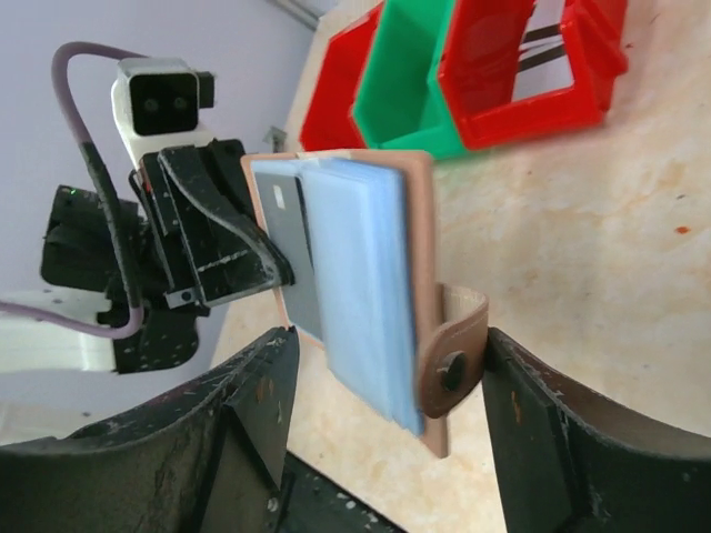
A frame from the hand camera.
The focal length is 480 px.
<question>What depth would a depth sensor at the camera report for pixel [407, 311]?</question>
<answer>I'd say 15.2 cm.</answer>
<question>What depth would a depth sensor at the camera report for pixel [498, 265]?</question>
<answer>I'd say 37.4 cm.</answer>
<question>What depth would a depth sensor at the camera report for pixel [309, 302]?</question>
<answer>I'd say 24.4 cm.</answer>
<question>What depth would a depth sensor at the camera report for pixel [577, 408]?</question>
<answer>I'd say 8.1 cm.</answer>
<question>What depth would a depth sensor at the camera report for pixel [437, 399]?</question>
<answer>I'd say 12.9 cm.</answer>
